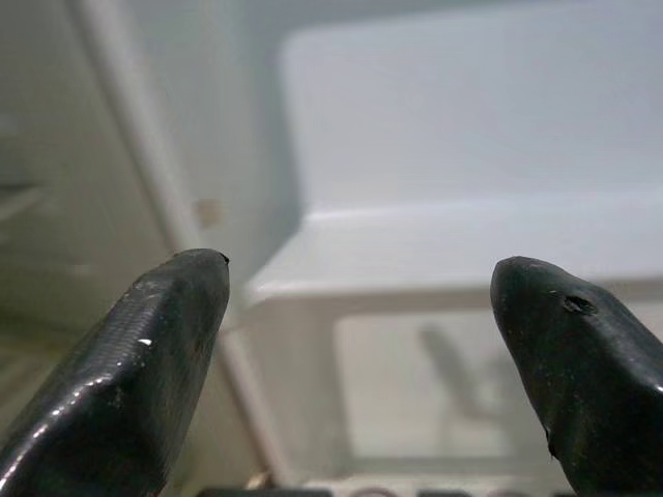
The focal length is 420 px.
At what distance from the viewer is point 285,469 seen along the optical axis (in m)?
0.322

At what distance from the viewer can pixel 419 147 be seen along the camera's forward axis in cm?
25.9

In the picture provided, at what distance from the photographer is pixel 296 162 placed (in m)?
0.270

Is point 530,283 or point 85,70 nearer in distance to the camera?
point 530,283

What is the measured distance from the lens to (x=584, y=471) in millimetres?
68

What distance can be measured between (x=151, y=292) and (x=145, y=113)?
133mm

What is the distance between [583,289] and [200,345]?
0.071 meters

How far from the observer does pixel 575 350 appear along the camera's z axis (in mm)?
68

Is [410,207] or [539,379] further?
[410,207]

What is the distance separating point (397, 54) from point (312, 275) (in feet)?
0.440

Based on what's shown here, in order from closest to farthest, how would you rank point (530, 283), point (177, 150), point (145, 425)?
1. point (145, 425)
2. point (530, 283)
3. point (177, 150)

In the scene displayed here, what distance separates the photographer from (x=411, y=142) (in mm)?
258

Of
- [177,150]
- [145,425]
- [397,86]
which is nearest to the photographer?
[145,425]

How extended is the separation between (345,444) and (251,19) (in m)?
0.392

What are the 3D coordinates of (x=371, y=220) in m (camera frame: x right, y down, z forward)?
(0.024, -0.020, 0.282)

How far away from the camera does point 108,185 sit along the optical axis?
0.305m

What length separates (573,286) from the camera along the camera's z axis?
2.95 inches

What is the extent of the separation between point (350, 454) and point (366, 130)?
1.134 ft

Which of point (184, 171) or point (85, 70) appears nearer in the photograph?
point (184, 171)

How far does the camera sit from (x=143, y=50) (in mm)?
165

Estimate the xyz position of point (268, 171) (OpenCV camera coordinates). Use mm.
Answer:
(-41, -48, 260)

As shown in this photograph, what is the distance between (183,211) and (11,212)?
0.706ft

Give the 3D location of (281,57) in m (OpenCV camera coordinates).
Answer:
(-0.030, -0.109, 0.236)
